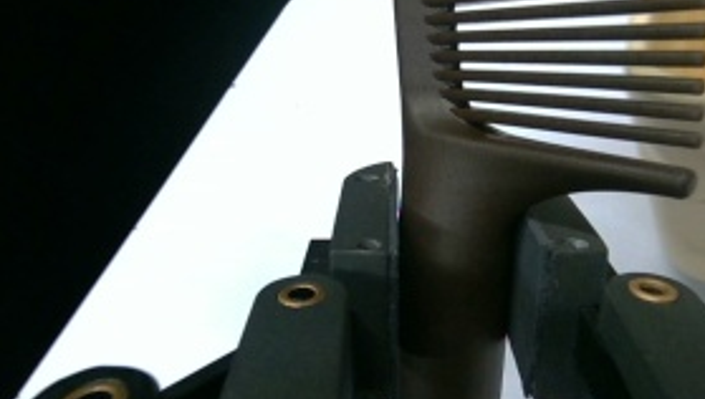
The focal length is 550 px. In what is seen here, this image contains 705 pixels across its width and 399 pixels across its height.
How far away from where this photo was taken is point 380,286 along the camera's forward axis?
0.079m

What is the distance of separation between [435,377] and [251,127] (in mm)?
310

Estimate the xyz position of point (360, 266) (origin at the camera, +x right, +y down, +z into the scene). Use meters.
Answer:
(0.001, 0.010, 0.079)

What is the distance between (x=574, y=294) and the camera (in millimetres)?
77

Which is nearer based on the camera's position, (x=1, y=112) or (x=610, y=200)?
(x=610, y=200)

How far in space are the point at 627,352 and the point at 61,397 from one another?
65mm

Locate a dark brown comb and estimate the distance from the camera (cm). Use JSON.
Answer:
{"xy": [466, 208], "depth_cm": 8.8}

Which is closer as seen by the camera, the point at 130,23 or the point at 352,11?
the point at 352,11

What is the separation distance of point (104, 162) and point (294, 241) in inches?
30.77

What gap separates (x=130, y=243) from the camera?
382mm

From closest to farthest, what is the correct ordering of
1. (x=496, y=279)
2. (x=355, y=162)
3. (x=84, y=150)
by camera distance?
(x=496, y=279) → (x=355, y=162) → (x=84, y=150)

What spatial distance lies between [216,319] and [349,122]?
13.7 cm

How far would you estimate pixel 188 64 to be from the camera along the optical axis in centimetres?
106.6

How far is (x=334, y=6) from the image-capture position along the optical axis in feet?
1.339

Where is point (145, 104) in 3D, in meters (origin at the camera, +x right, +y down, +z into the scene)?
(-0.363, -0.167, 1.016)

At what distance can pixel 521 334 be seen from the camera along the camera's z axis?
85 mm

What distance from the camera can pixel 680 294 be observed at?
7.0 cm

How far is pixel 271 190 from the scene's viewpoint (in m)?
0.338
